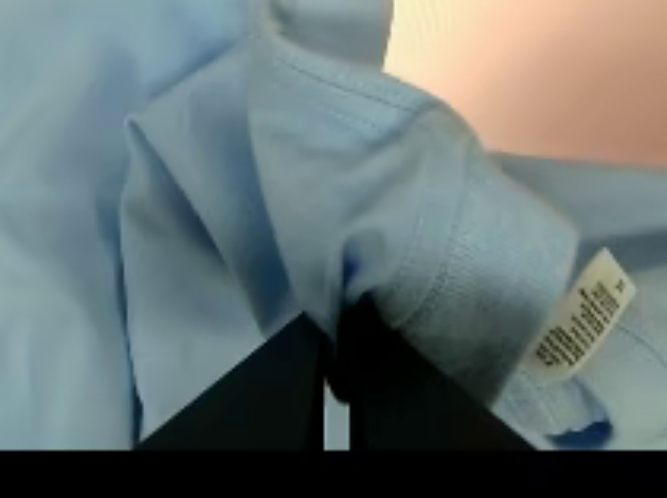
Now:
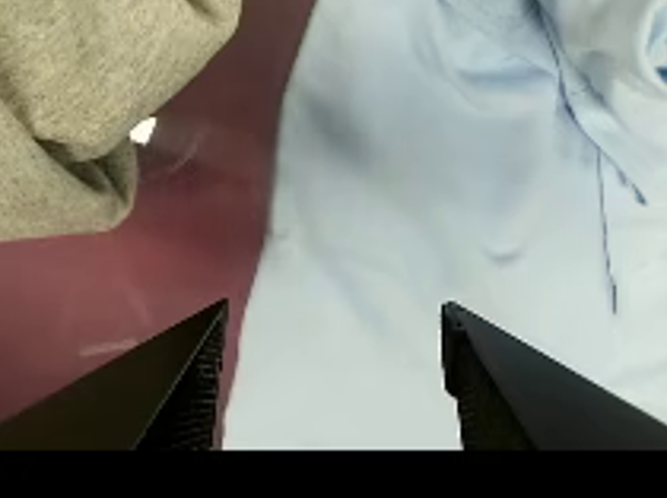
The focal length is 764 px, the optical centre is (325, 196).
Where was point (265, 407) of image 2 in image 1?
out of view
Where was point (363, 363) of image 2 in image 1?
out of view
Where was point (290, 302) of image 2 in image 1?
out of view
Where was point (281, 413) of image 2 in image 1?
out of view
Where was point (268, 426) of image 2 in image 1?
out of view
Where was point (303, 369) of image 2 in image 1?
out of view
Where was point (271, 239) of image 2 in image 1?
out of view
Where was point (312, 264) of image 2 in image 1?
out of view
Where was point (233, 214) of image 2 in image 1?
out of view
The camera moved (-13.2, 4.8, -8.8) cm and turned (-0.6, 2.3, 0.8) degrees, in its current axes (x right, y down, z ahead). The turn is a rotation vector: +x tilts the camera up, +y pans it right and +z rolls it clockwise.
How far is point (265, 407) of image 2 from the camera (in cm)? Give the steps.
Same point in image 1: out of view, so can't triangulate
Estimated depth ≈ 31.5 cm
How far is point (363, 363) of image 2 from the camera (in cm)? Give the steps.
Same point in image 1: out of view, so can't triangulate
Estimated depth ≈ 31.8 cm
